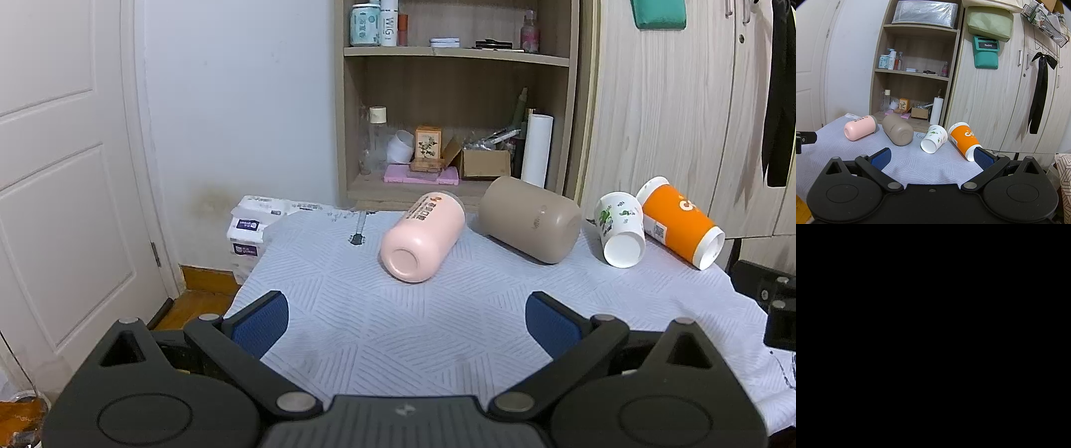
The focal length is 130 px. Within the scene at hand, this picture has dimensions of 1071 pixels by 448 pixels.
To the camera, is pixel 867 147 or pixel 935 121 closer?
pixel 867 147

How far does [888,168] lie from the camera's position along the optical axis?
281 mm

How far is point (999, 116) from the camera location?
0.670m

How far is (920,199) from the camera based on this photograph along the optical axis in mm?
46

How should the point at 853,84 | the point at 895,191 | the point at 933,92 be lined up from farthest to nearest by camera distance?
the point at 853,84 → the point at 933,92 → the point at 895,191

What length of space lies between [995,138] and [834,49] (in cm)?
174.4

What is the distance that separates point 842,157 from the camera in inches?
10.22

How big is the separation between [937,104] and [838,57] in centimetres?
120.4

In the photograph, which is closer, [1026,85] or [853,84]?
[1026,85]

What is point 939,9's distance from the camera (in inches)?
21.40

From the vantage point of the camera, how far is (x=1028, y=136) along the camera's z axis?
70.1 centimetres

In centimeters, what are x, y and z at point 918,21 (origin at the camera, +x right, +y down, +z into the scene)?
(-8.0, -56.7, 57.7)

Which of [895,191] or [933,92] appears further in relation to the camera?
[933,92]

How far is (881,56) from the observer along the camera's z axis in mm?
683

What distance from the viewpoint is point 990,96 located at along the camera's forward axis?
2.102 feet

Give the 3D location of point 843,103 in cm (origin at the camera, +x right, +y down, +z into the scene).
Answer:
(-96.4, -17.4, 114.4)

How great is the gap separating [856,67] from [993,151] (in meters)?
1.386

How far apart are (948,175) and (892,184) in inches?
10.62

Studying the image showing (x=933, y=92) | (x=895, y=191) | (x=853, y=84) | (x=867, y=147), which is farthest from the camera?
(x=853, y=84)

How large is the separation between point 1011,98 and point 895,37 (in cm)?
93.9

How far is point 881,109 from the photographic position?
91.4cm

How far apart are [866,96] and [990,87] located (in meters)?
1.064

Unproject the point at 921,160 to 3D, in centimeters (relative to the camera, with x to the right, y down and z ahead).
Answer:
(-3.0, 11.2, 34.0)
